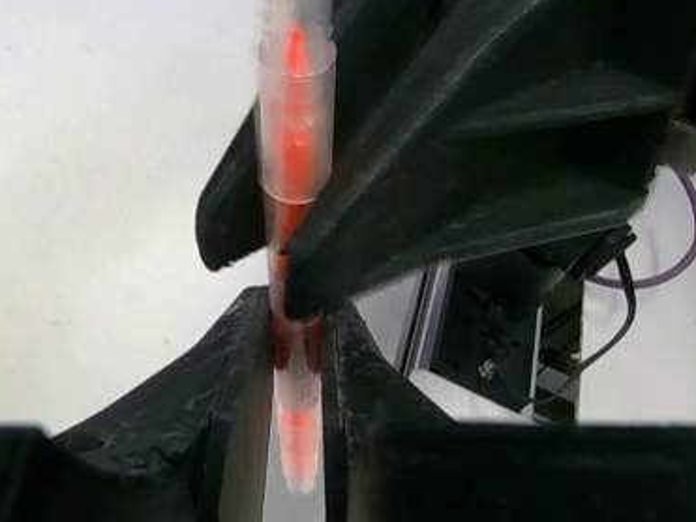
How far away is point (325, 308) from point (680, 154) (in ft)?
0.27

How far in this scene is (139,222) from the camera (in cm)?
47.6

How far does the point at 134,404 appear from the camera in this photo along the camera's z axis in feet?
0.29

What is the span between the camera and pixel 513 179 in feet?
0.43

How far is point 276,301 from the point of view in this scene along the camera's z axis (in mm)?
124

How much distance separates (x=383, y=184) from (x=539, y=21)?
3.3 cm

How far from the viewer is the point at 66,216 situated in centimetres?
45.8

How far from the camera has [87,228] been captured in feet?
1.51

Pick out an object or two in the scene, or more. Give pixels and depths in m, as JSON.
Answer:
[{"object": "orange core", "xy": [295, 111], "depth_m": 0.110}]

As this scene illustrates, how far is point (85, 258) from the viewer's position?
44.6 cm

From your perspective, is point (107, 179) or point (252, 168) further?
point (107, 179)

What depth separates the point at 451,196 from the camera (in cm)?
11.8

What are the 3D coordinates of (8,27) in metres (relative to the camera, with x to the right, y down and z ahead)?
(-0.256, -0.176, 0.538)

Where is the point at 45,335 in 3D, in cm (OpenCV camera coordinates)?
(-16.9, 4.1, 40.7)

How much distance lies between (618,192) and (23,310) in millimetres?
359

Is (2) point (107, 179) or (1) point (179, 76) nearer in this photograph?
(2) point (107, 179)

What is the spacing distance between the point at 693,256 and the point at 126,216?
0.50m

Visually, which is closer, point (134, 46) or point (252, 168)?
point (252, 168)
